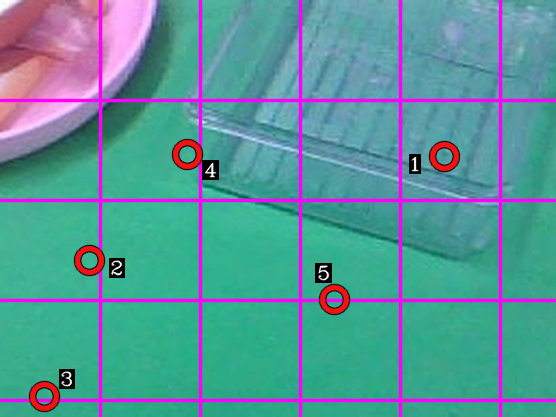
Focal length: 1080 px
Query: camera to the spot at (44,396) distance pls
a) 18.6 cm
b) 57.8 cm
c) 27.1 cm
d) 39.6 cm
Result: d
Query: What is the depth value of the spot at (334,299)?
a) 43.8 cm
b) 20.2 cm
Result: a
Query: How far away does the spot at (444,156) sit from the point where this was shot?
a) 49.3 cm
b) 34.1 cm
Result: a
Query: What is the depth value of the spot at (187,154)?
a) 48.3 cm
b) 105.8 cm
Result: a
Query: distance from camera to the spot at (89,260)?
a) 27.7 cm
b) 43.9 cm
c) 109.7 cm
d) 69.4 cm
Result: b
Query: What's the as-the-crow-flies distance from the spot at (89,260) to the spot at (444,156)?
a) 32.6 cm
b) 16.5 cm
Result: b
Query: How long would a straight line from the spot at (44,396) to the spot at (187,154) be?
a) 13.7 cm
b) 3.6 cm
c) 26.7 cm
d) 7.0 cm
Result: a
